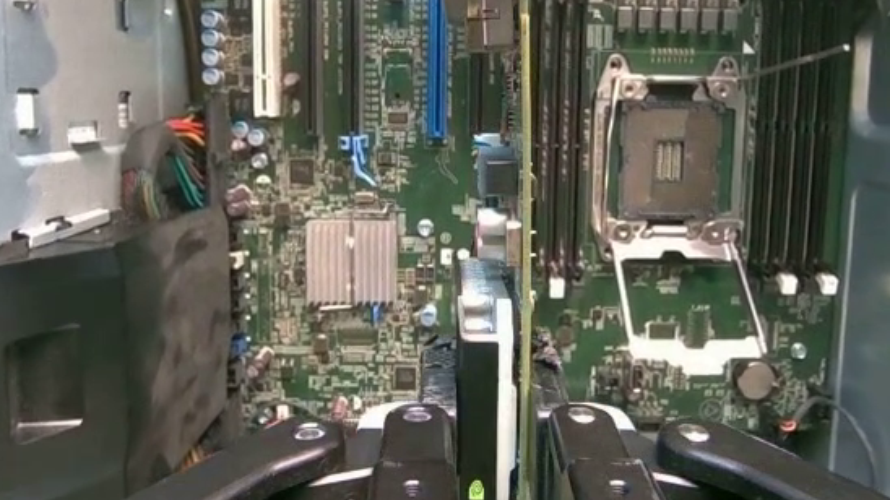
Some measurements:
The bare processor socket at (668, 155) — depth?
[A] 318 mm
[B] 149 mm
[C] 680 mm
[A]
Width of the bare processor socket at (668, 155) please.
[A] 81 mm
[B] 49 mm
[B]
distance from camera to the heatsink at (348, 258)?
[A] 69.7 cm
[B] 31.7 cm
[B]
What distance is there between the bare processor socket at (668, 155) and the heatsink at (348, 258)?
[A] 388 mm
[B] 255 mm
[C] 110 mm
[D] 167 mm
[D]
